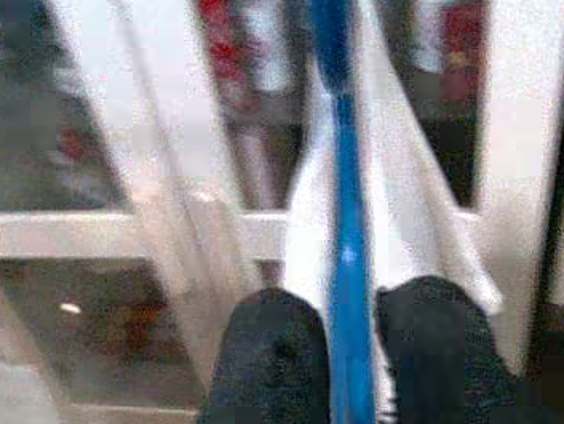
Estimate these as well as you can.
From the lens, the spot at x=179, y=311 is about 0.819 m away.
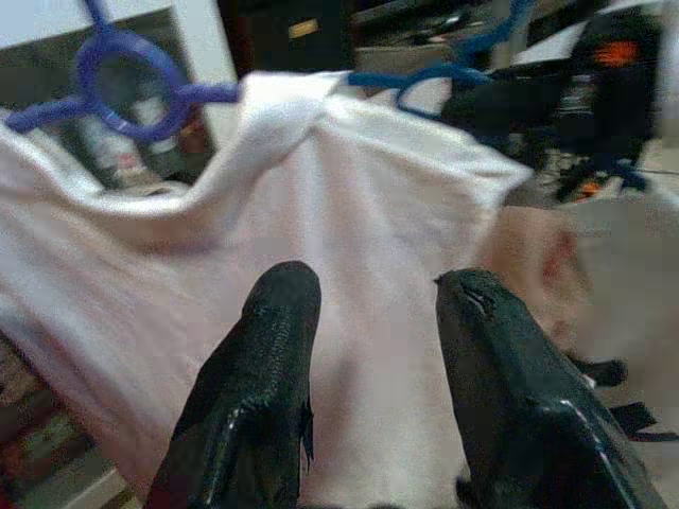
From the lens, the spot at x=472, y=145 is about 0.181 m away.
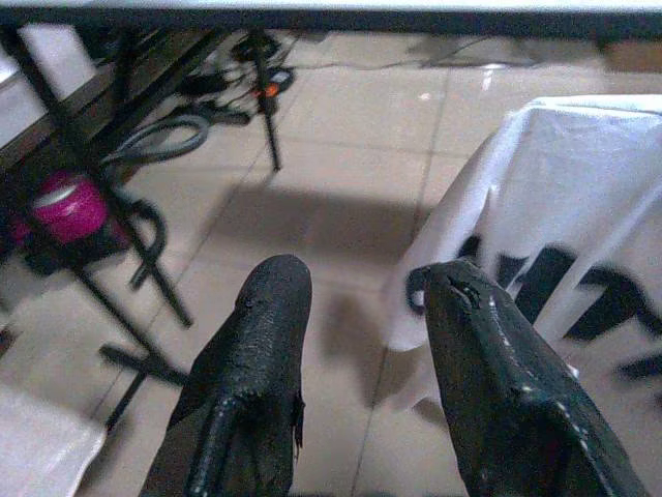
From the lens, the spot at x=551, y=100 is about 0.322 m away.
